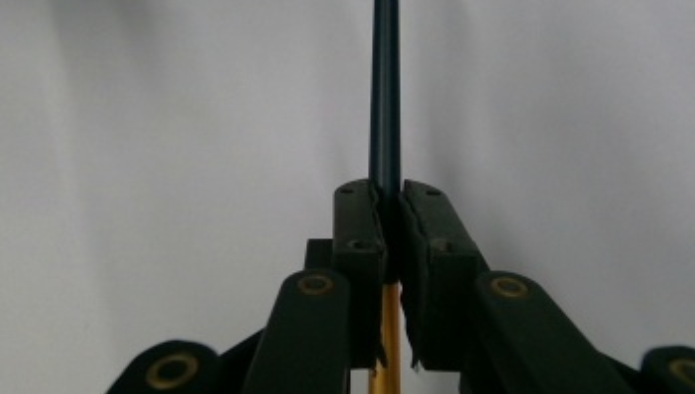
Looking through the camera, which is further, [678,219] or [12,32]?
[12,32]

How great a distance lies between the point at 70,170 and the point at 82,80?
1.48 inches

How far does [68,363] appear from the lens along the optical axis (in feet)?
0.518

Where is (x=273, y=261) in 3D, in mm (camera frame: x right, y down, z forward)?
(-26, 23, 153)

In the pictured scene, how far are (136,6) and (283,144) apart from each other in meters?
0.090

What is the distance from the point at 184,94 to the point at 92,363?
10.5 cm

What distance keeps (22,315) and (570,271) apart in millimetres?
197

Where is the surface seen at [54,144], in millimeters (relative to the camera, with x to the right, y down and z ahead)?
(-118, -21, 171)

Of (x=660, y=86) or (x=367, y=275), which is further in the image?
(x=660, y=86)

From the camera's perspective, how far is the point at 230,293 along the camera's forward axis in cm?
15.4

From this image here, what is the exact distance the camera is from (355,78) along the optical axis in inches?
6.28

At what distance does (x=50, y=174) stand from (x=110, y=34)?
0.062 meters

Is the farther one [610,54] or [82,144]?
[82,144]

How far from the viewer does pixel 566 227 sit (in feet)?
0.467

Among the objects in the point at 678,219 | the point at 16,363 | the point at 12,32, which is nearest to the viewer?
the point at 678,219

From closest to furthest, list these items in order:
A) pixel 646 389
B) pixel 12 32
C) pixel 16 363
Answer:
pixel 646 389 → pixel 16 363 → pixel 12 32

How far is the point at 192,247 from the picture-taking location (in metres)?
0.158

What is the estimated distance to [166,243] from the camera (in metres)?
0.160

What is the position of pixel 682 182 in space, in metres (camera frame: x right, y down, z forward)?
(0.108, -0.005, 0.140)

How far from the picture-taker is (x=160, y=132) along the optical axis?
0.167m

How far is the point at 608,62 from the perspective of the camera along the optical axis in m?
0.148

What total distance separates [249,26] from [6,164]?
0.373 feet

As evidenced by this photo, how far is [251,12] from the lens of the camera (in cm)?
16.9
